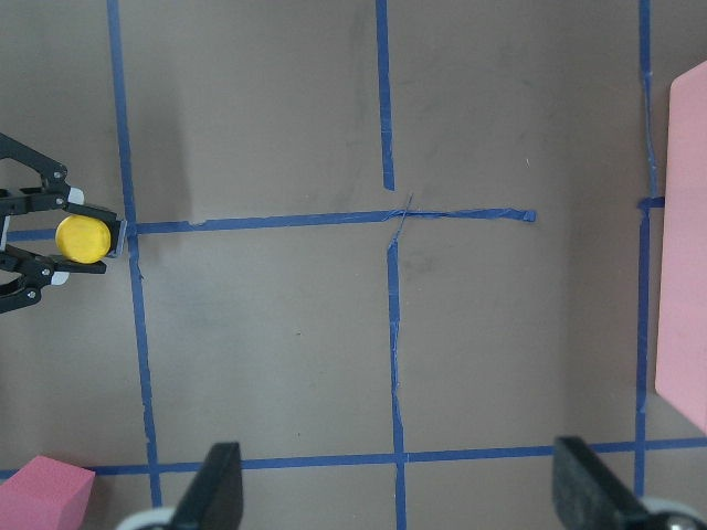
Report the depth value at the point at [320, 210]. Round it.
The point at [320, 210] has a depth from the camera of 0.47 m.
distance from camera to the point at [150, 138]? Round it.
Seen from the camera, the point at [150, 138] lies at a depth of 0.46 m.
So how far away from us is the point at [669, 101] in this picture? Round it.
The depth of the point at [669, 101] is 0.46 m.
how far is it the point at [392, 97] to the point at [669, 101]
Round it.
distance from the point at [392, 97] to the point at [669, 101] is roughly 0.25 m
